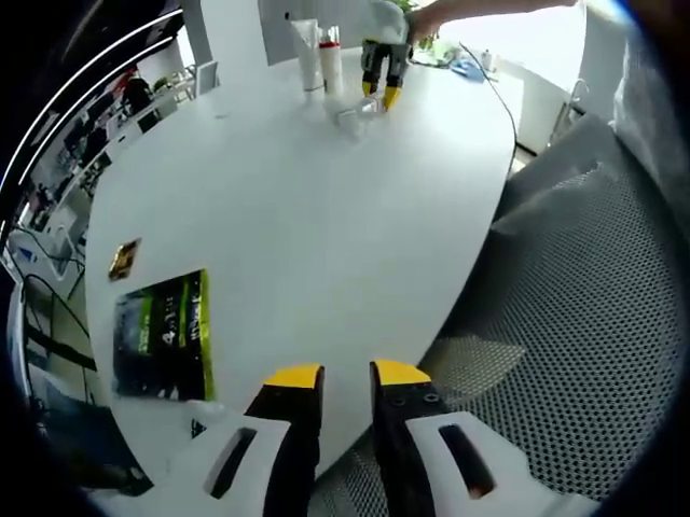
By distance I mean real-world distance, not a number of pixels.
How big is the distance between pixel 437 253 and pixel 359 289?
0.238 feet

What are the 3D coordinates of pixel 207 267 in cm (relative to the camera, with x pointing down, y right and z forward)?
(0.8, -13.3, 18.5)

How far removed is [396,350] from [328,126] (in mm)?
319

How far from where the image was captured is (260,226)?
206 millimetres

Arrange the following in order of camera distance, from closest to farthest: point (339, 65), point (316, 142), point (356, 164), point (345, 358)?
1. point (345, 358)
2. point (356, 164)
3. point (316, 142)
4. point (339, 65)

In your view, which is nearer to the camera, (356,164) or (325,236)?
(325,236)

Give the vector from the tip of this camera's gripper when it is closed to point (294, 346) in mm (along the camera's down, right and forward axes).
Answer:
(11, -35, 24)

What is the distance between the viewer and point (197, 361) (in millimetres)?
138

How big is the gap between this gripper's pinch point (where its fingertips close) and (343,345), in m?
0.03

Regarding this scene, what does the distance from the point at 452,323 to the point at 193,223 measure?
0.917ft

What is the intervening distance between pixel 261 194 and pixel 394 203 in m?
0.14

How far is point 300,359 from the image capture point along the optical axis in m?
0.14

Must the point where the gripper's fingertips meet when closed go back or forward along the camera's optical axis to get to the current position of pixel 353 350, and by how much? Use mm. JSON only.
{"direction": "forward", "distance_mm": 21}

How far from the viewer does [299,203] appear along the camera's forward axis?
220mm

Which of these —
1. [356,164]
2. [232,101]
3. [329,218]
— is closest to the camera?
[329,218]

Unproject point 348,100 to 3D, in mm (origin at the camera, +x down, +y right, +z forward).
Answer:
(-311, -1, 374)

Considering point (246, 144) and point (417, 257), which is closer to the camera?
point (417, 257)

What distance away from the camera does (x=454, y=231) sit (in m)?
0.19

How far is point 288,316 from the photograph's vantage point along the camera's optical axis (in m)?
0.16

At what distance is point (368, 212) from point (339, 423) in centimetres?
17.5

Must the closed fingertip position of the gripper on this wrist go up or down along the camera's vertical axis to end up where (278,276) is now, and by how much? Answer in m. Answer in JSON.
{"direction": "up", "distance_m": 0.036}

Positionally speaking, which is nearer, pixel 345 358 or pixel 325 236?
pixel 345 358

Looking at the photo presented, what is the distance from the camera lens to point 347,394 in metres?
0.13

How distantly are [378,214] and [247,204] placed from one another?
0.457 ft

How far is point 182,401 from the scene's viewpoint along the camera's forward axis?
119mm

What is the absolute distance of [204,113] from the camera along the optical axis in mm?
466

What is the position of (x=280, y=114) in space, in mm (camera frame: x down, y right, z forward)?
(-271, -129, 356)
